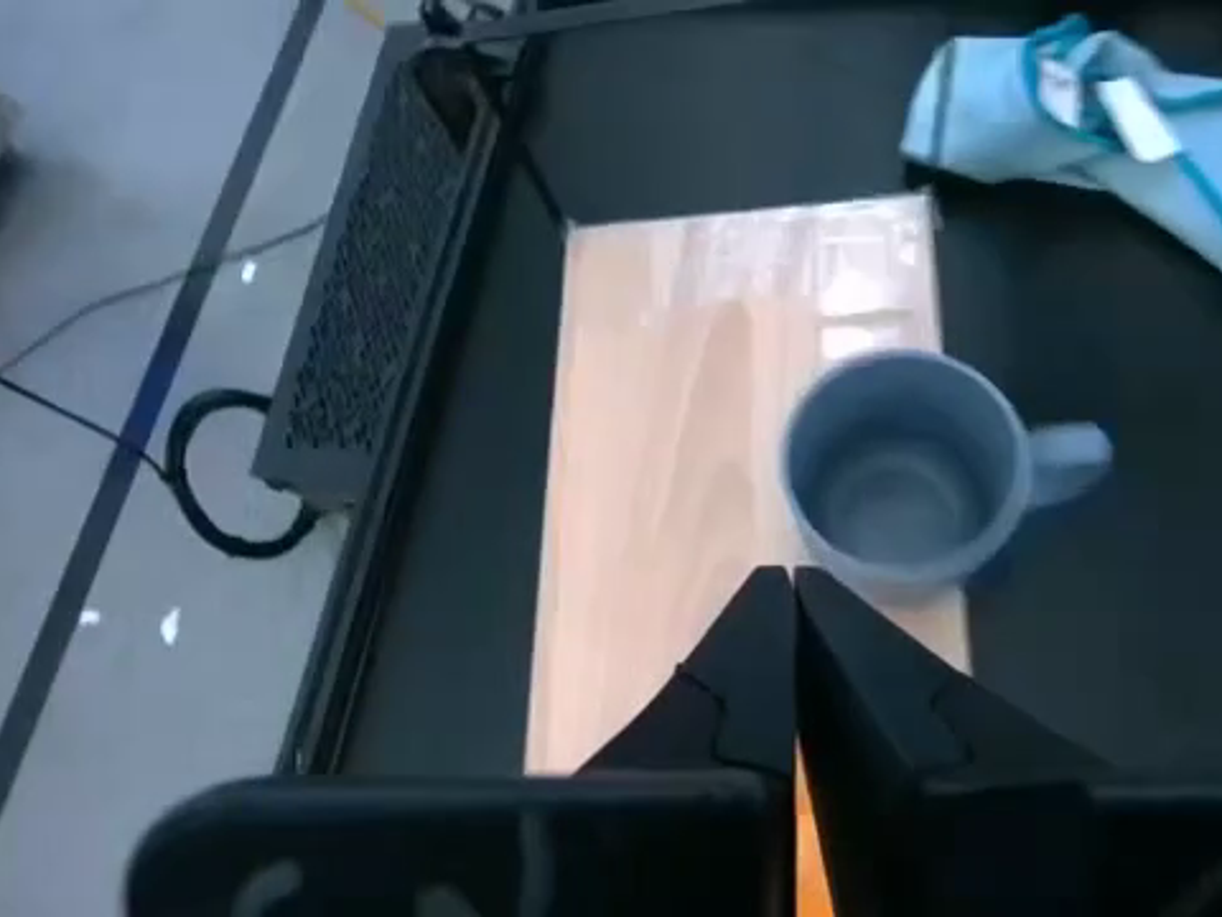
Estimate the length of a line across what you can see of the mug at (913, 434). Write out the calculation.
Actual size ≈ 8.3 cm
Endpoints: (857, 358), (999, 551)
Size in the image = sqrt((999 - 857)^2 + (551 - 358)^2) = 240 px
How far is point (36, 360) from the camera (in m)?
1.60
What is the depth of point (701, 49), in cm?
53.1
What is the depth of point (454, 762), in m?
0.42
